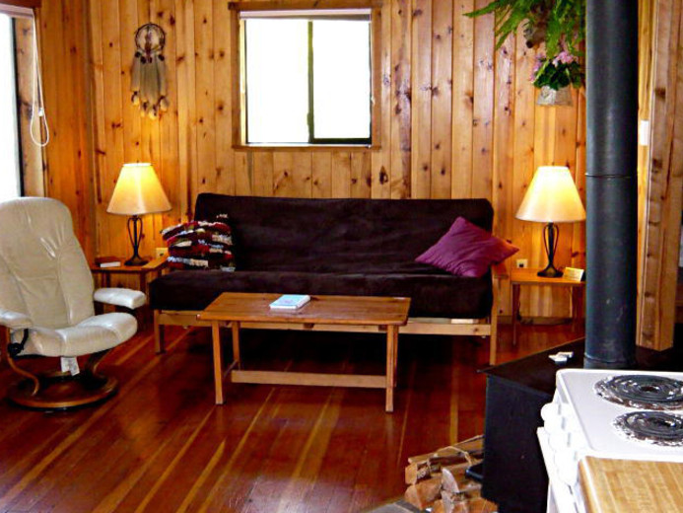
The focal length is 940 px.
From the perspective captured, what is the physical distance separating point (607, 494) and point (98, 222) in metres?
5.14

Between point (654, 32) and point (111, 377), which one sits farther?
point (111, 377)

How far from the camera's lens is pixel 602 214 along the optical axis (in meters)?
2.64

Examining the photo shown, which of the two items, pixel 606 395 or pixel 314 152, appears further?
pixel 314 152

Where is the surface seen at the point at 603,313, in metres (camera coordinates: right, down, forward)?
(0.75, 0.16, 2.71)

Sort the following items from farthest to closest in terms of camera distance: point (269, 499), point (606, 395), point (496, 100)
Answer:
point (496, 100) → point (269, 499) → point (606, 395)

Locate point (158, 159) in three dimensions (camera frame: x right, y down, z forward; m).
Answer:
(-1.22, -0.64, 6.22)

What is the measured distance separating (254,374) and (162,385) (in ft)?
1.67

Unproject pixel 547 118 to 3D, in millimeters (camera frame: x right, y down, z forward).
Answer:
(1265, -845, 5811)

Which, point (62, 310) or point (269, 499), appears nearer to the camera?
point (269, 499)

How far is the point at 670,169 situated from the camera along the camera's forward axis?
12.5 feet

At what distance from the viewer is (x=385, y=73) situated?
5.91m

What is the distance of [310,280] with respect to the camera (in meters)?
5.13

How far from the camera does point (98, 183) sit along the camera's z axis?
247 inches

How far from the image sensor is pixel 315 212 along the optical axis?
5.91m

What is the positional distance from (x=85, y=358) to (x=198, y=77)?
199cm

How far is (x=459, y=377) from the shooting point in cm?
499

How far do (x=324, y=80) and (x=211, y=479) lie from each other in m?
3.28

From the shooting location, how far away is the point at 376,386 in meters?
4.62

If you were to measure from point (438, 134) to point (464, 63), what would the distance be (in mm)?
463

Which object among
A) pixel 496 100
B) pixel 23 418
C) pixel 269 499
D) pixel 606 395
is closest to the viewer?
pixel 606 395

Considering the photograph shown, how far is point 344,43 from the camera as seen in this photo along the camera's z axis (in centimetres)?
619

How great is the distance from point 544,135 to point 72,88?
2.99 m
